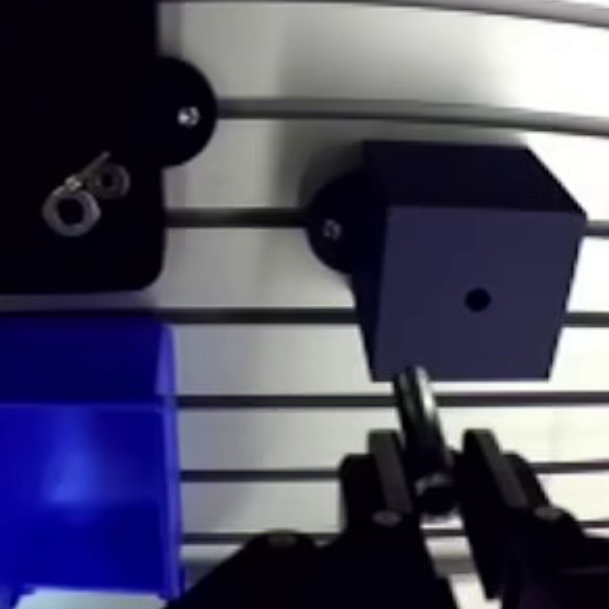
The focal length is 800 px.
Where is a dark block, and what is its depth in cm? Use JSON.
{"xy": [472, 257], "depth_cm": 27.9}
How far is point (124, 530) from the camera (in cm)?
44.2
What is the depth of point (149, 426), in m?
0.408
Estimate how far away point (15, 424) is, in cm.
38.3
